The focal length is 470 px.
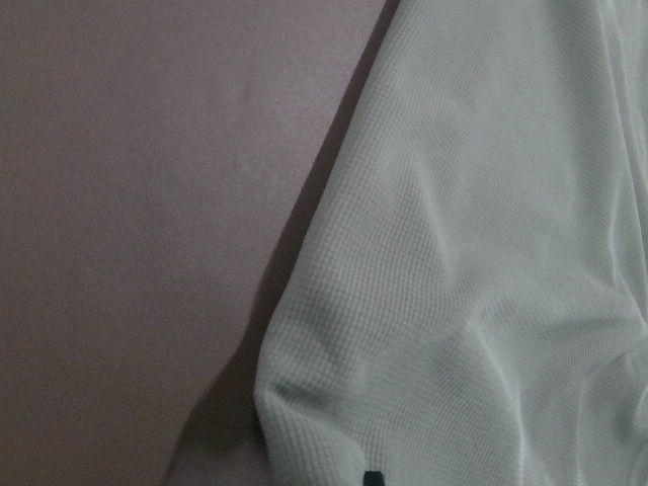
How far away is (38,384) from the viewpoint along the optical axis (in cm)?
11.7

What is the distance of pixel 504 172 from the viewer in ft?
0.825

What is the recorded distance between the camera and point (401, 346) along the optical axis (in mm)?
174

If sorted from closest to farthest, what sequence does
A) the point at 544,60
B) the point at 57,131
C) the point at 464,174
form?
1. the point at 57,131
2. the point at 464,174
3. the point at 544,60

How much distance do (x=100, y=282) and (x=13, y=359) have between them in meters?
0.027

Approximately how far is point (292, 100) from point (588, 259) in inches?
9.08

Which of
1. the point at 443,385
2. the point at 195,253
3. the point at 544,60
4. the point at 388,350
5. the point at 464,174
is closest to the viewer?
the point at 195,253

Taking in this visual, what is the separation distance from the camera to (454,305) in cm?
19.4

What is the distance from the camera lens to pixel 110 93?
0.430ft

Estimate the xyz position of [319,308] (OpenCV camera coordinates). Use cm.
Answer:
(-0.2, 2.1, 15.7)

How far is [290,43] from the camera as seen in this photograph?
0.171 metres

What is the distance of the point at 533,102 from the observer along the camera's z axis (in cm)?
27.4

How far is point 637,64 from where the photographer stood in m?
0.385

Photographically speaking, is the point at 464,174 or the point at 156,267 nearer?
the point at 156,267

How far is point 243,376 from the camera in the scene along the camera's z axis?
0.152 metres

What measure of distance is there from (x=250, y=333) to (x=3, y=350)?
0.068 m

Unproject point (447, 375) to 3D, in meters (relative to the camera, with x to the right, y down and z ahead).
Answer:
(0.050, 0.053, 0.191)

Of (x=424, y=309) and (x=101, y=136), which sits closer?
(x=101, y=136)

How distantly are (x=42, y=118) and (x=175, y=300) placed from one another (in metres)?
0.060

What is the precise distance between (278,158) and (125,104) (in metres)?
0.052

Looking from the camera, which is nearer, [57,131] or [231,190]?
[57,131]

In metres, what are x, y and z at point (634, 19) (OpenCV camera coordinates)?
(0.256, -0.187, 0.386)
